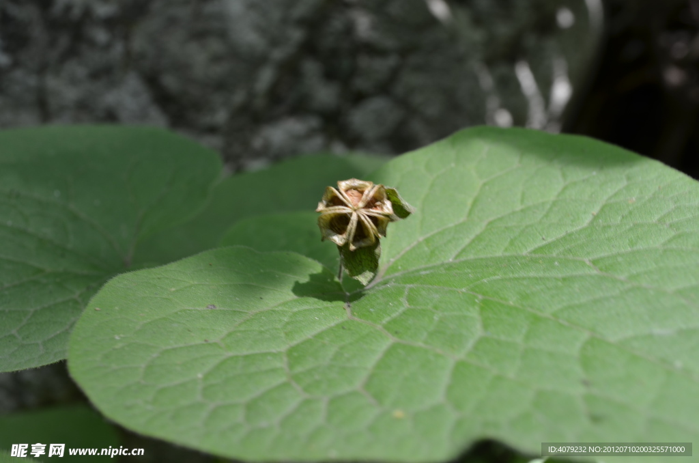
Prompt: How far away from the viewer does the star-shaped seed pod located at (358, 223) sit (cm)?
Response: about 12.9cm

